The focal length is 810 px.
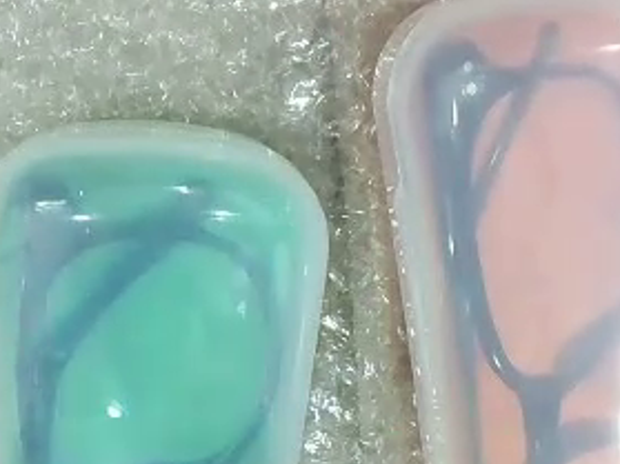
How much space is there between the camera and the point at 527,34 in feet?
0.426

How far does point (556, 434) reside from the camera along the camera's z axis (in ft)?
0.496

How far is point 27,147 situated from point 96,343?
37 millimetres

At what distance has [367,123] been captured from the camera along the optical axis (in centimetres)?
14.8

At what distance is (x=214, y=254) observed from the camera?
13.7cm

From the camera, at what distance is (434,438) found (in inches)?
6.10

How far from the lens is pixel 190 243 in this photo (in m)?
0.136

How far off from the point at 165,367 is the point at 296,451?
1.50 inches

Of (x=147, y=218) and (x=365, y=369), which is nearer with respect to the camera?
(x=147, y=218)

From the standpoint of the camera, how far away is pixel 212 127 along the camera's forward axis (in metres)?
0.145

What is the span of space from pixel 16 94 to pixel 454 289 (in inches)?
3.38

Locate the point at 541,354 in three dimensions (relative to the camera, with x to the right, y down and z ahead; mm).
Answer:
(44, 22, 147)

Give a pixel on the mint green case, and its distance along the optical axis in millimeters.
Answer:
[147,447], 142 millimeters

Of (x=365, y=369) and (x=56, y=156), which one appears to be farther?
(x=365, y=369)

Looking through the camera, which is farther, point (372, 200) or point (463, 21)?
point (372, 200)

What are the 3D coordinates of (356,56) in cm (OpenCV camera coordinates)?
(0.9, -3.2, 14.5)

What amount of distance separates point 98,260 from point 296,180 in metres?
0.038

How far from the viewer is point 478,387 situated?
0.485ft
